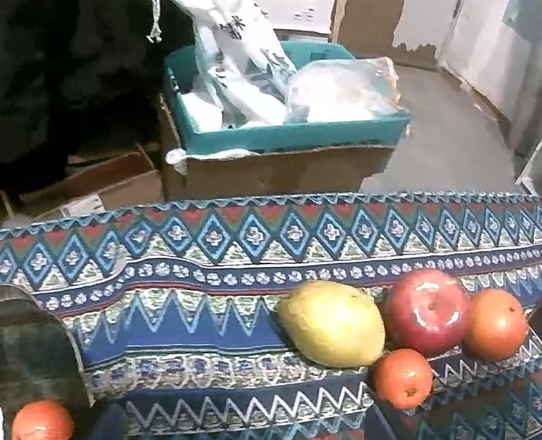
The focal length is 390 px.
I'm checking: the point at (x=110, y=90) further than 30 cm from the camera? yes
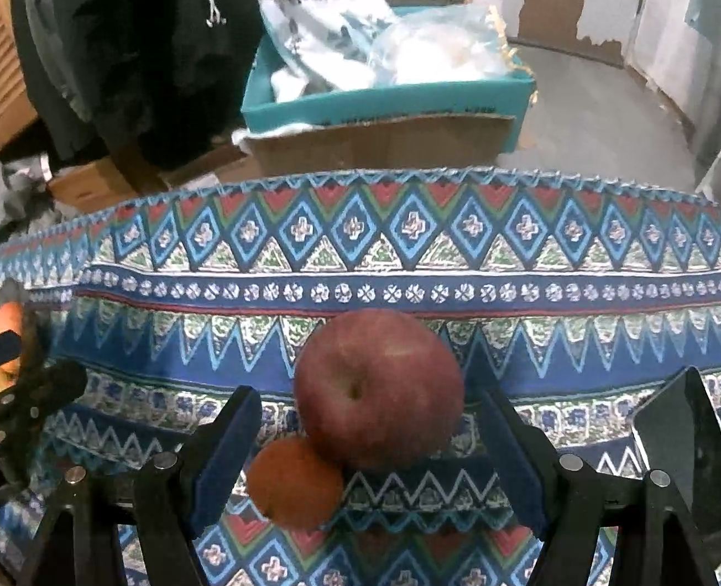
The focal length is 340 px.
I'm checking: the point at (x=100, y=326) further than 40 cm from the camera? no
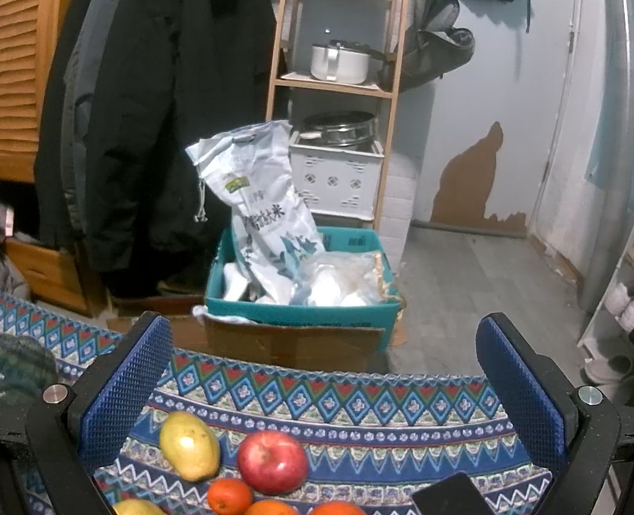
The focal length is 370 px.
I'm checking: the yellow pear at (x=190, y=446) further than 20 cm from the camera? yes
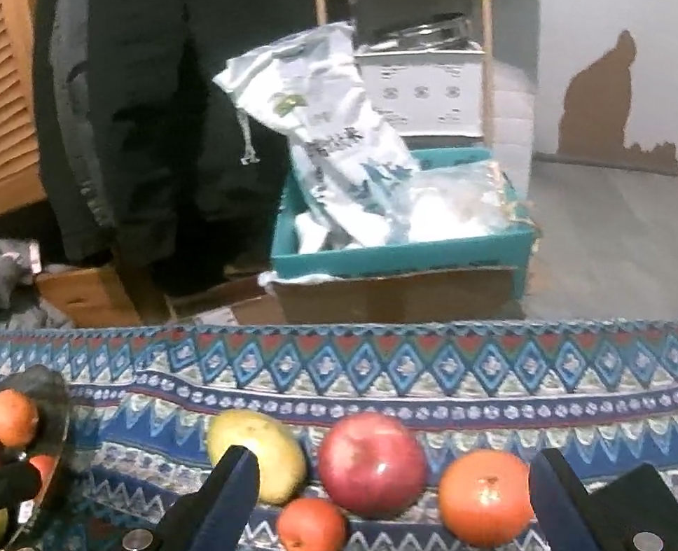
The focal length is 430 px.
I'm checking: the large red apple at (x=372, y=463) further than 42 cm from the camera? no
